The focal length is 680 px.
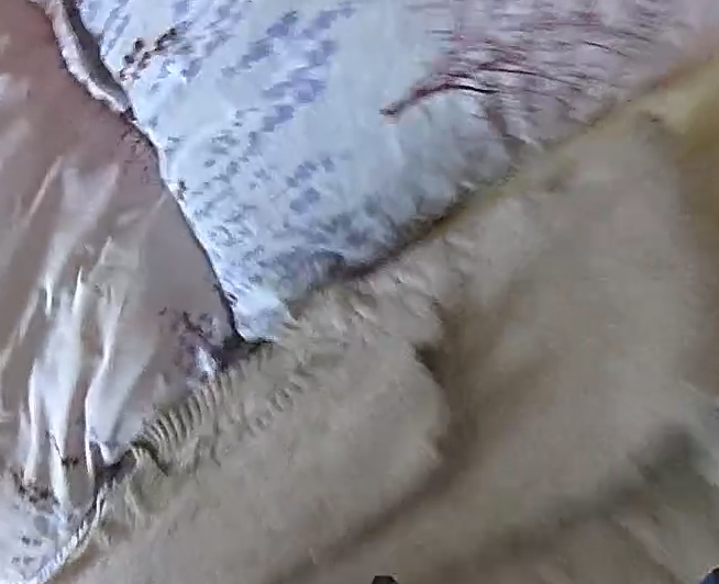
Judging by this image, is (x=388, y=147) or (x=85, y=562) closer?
(x=388, y=147)

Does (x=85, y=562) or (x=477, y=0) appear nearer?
(x=477, y=0)

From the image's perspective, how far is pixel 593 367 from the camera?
0.187 m

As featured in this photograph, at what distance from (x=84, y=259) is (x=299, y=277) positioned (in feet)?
0.546

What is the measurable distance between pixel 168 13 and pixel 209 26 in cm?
3.4

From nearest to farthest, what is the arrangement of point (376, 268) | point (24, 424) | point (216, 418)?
1. point (376, 268)
2. point (216, 418)
3. point (24, 424)

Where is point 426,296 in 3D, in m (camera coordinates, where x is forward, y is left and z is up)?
(0.290, -0.028, -0.002)

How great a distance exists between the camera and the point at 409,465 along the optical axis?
23.2cm

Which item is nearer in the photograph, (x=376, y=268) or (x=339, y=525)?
(x=339, y=525)

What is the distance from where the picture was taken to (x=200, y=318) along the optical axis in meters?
0.407

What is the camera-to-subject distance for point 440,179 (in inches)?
12.12

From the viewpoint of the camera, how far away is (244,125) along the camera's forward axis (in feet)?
1.080

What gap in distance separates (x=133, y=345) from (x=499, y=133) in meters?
0.251

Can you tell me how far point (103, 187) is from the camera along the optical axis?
1.330 ft

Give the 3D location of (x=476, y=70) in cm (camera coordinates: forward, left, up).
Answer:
(27.5, -4.4, 9.5)

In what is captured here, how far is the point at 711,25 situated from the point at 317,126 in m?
0.178

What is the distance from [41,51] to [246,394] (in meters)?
0.264

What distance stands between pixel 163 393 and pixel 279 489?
15.7 cm

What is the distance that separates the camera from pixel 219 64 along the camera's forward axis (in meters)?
0.323

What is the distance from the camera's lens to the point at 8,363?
17.16 inches

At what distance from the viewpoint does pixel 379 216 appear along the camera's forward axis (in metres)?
0.322

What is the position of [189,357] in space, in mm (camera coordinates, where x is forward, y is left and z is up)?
(411, 106, -36)

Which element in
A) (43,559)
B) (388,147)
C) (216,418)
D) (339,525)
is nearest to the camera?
(339,525)
